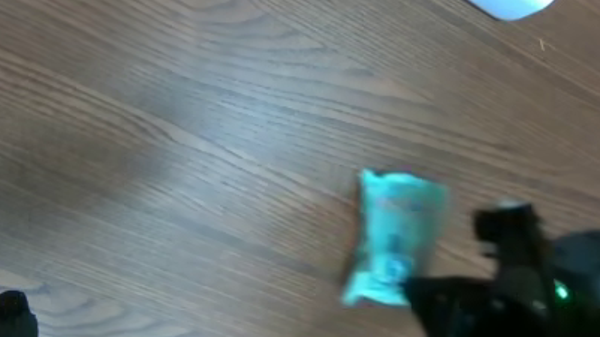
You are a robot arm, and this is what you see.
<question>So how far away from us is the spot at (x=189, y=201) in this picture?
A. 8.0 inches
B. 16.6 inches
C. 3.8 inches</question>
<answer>B</answer>
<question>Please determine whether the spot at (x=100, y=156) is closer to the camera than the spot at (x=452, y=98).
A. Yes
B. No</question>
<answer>A</answer>
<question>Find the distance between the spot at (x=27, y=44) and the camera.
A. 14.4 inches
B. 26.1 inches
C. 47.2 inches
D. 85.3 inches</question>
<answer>A</answer>
